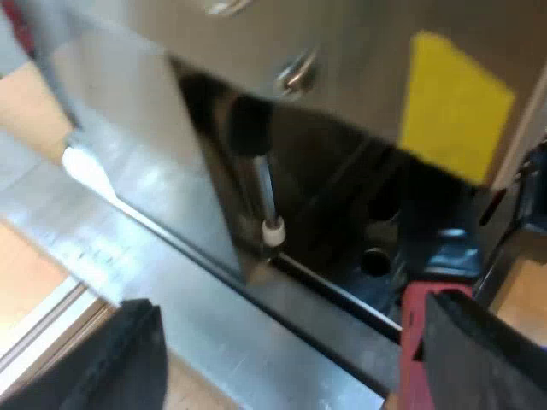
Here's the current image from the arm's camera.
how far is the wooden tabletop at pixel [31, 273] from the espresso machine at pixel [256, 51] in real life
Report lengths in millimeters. 289 millimeters.
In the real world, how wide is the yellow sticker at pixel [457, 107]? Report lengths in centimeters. 2.6 centimeters.
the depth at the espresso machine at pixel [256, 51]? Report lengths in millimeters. 158 millimeters.
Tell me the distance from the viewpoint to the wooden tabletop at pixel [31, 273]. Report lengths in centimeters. 37.3 centimeters.
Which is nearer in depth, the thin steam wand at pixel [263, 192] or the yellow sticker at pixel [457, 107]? The yellow sticker.
